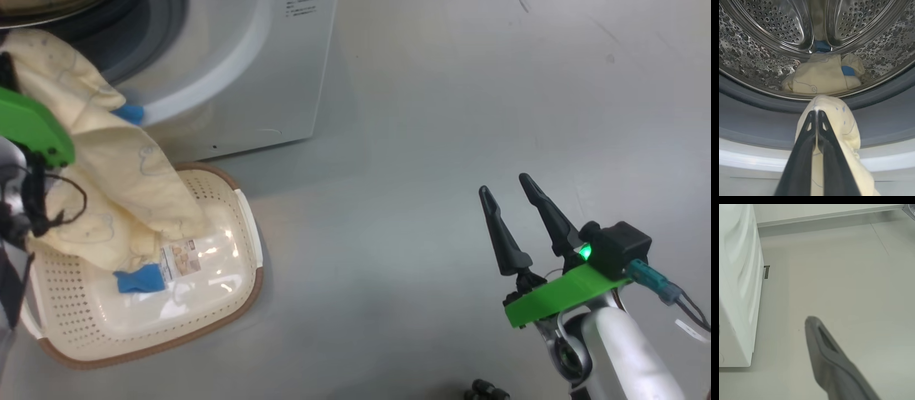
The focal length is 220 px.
From where the picture was taken, the spot at [858, 232] is about 0.961 m away.
The photo places the spot at [810, 250] at a depth of 0.884 m.
Straight-line distance, the spot at [780, 246] to the spot at [841, 278]: 0.308 m.
The spot at [846, 211] is at a depth of 0.931 m.
Taking depth into account, the spot at [853, 246] and the spot at [858, 232] are 0.105 m apart.
The nearer to the camera, of the spot at [841, 278] and the spot at [780, 246], is the spot at [841, 278].
The spot at [872, 213] is at a depth of 1.059 m.
The photo places the spot at [853, 246] at a depth of 0.891 m.
